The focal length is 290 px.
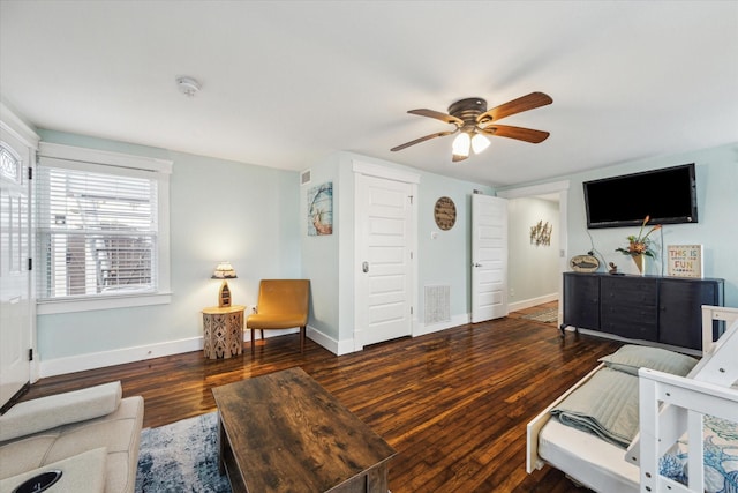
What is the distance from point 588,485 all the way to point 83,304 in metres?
4.17

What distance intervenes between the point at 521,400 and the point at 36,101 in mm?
4449

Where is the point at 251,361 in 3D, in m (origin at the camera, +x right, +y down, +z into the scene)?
(-1.26, 1.24, 3.16)

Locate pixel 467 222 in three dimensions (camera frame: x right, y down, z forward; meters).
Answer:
(1.63, -0.40, 4.85)

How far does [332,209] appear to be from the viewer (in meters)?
3.49

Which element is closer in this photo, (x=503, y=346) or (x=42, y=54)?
(x=42, y=54)

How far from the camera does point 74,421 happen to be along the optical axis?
139cm

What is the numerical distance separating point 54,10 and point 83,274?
98.2 inches

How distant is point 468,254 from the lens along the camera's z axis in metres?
4.85

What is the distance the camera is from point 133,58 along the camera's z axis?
1.73m

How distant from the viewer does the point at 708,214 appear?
3305 mm

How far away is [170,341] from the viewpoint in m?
3.36

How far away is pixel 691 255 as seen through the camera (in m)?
3.34

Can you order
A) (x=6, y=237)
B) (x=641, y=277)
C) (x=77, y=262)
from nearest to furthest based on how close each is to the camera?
(x=6, y=237), (x=77, y=262), (x=641, y=277)

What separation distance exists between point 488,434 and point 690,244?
3.52 metres

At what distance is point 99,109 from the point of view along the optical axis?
7.80ft

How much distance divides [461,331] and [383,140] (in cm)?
293

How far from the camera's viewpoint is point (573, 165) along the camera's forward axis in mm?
3939

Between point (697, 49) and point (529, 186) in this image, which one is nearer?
point (697, 49)

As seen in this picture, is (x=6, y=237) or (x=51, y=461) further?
(x=6, y=237)

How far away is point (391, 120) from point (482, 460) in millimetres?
2534

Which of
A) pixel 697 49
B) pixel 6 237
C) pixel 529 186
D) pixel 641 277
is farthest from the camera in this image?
pixel 529 186

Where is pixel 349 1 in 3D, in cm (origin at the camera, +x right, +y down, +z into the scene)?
(-9, -112, 134)
